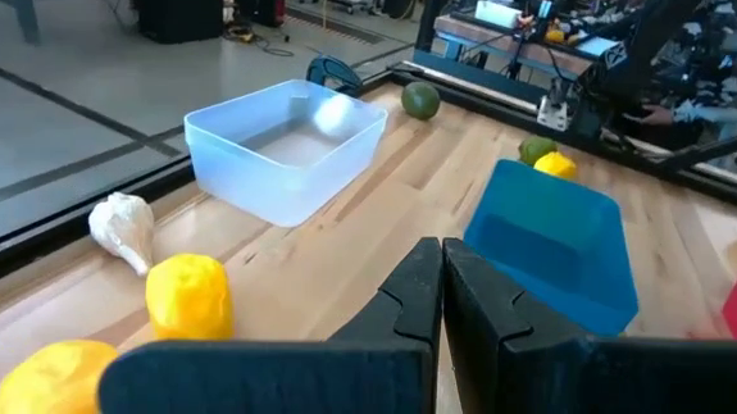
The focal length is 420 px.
If the arm jogs its gripper a bit to the left in the camera image, does that move it toward or away from the whitish garlic bulb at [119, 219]?
A) toward B) away from
A) toward
A scan reads the image's pixels row by row starting from the bottom. Which does it reach first, the yellow fruit at [189, 299] or the whitish garlic bulb?
A) the yellow fruit B) the whitish garlic bulb
A) the yellow fruit
